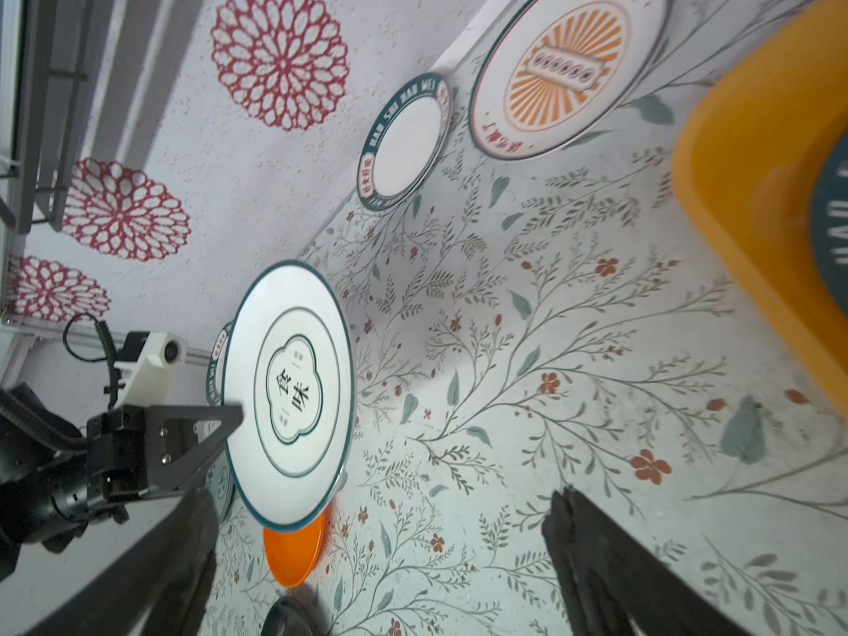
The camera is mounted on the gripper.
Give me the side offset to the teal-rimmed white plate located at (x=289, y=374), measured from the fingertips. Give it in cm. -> left: 7.4cm
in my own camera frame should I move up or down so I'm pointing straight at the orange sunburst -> up
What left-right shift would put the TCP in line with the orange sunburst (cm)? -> right: 18.1cm
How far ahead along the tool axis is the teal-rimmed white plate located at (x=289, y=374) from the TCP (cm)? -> roughly 16.1cm
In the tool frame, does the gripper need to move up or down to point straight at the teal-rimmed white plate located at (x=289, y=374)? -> down
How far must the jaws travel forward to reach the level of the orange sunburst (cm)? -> roughly 32.1cm
